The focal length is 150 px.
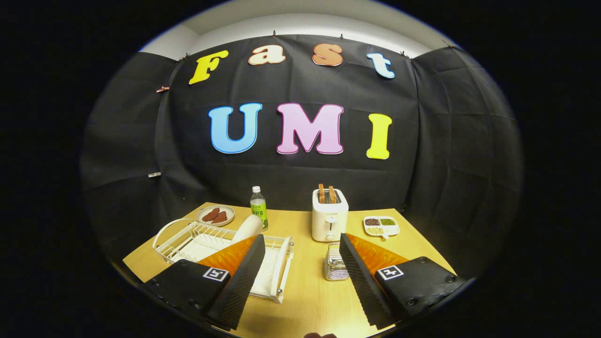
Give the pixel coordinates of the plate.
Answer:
(248, 228)

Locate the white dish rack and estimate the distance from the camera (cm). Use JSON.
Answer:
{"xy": [277, 272], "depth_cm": 28.0}

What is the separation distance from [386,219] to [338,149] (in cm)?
47.0

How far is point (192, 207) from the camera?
834 mm

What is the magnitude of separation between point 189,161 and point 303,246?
2.795 ft

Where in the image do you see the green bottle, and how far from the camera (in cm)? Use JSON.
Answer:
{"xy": [258, 206], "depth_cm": 55.1}

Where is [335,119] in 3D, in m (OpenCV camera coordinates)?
(0.158, -0.329, 0.739)

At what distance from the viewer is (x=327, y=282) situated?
1.029 ft

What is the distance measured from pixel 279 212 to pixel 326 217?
0.369 metres

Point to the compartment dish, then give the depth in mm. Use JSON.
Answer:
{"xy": [381, 226], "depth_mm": 564}

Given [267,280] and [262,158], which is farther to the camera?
[262,158]

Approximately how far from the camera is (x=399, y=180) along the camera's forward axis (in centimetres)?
84.8

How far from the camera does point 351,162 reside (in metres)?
0.801

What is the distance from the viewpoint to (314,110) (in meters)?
0.723

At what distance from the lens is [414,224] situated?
2.762ft

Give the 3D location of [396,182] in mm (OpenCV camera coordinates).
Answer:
(574, 55, 850)

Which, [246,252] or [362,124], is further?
[362,124]

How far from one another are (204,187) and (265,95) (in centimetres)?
73.5

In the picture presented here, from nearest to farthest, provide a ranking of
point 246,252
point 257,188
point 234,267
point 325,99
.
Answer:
point 234,267
point 246,252
point 257,188
point 325,99

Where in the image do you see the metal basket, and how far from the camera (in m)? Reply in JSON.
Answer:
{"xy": [335, 268], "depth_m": 0.304}

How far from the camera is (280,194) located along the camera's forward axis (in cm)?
82.5

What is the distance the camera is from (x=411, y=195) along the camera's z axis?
0.891 meters
